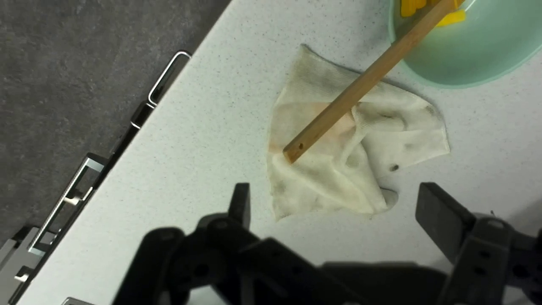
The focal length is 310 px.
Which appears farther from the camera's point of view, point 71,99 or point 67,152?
point 67,152

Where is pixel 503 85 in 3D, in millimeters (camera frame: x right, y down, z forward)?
(305, -89, 411)

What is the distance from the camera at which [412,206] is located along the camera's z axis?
532 millimetres

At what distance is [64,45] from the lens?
1167 millimetres

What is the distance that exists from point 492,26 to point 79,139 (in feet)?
5.087

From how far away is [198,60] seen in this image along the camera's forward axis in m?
0.365

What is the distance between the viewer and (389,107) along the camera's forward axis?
1.320 ft

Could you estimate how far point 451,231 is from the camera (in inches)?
5.09

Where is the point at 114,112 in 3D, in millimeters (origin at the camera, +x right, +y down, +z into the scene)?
(-689, -180, 1354)

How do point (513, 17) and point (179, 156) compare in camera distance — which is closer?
point (513, 17)

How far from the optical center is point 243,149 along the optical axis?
44.1 cm

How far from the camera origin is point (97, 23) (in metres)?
1.135

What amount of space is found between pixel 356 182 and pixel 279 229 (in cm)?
17.6

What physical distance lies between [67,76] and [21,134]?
1.253 feet

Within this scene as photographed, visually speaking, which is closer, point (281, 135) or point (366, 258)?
point (281, 135)

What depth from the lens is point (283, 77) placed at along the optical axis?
0.384m

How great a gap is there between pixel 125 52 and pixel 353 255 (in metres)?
1.117

